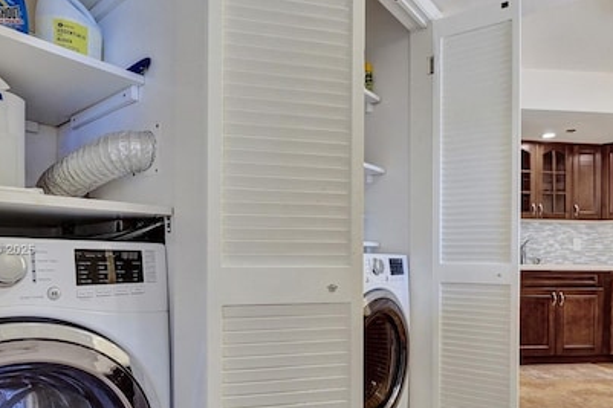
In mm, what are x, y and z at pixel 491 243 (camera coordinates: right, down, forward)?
(790, 173, 1871)

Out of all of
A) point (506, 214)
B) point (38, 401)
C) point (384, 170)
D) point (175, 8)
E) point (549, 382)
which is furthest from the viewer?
point (549, 382)

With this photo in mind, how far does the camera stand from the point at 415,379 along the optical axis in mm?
1959

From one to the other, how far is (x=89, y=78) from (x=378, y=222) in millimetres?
1416

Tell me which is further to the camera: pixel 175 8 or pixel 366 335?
pixel 366 335

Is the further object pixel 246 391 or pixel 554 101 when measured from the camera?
pixel 554 101

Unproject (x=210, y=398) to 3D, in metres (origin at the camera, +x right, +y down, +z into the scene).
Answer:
(-0.20, 0.40, 0.91)

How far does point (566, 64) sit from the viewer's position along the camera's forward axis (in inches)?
138

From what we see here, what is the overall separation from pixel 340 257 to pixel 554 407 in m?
2.52

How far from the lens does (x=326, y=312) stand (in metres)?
1.01

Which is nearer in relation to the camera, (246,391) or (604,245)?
(246,391)

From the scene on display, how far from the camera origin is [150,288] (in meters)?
1.02

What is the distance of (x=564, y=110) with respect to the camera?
358cm

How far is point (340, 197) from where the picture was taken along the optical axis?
3.44 feet

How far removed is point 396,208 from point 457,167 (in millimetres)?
343

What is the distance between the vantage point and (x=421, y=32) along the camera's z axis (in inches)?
84.9

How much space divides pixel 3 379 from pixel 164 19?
868 mm

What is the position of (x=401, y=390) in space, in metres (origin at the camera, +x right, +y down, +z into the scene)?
(0.42, 0.83, 1.91)

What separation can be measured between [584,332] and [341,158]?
4.00 m

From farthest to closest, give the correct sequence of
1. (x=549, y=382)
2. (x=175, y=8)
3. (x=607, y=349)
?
(x=607, y=349)
(x=549, y=382)
(x=175, y=8)

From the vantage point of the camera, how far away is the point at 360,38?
1.10 meters

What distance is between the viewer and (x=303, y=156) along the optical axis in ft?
3.41

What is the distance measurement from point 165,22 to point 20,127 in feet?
1.41
